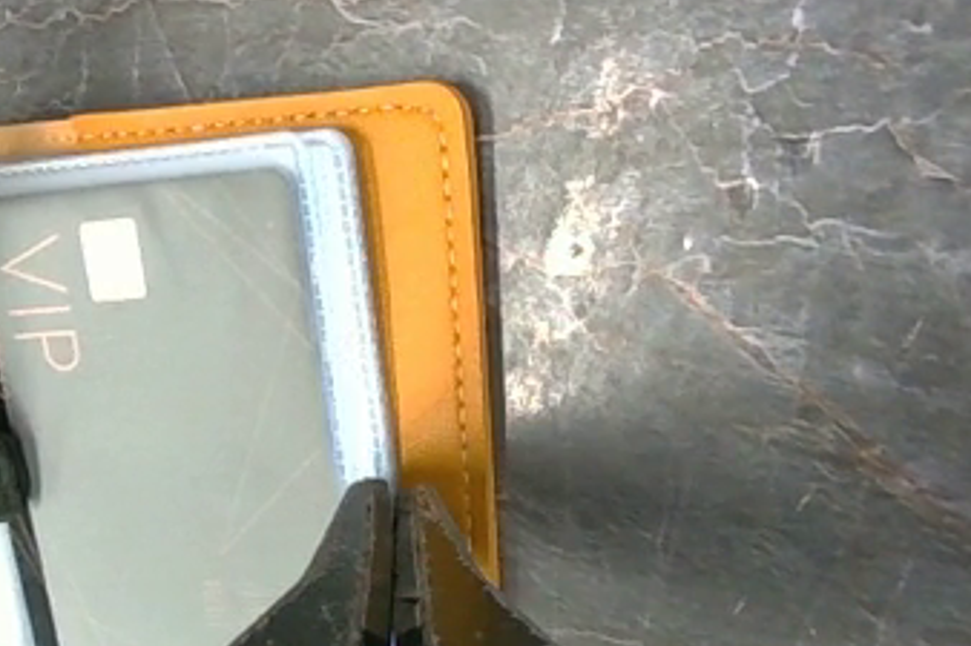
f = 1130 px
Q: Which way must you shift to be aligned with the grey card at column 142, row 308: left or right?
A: left
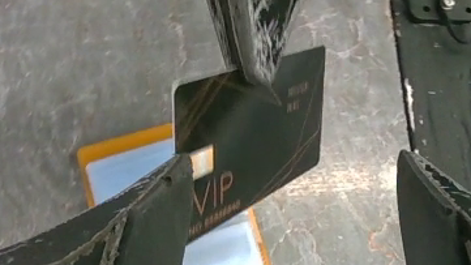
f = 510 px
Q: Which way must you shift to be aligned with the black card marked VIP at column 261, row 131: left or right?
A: left
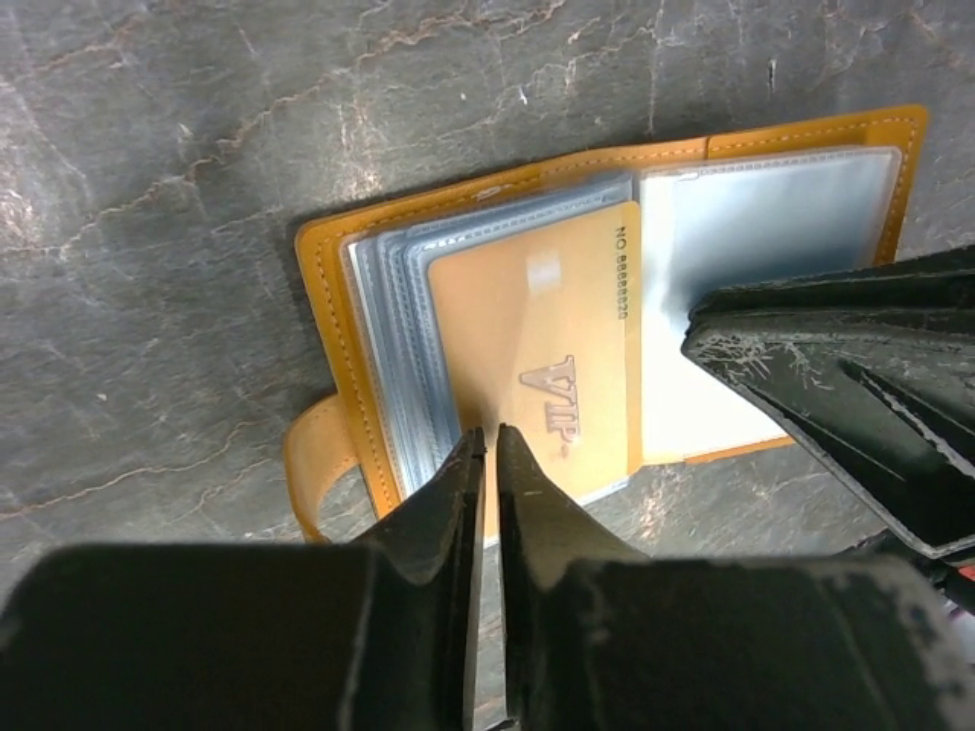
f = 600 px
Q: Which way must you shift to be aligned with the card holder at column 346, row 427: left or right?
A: left
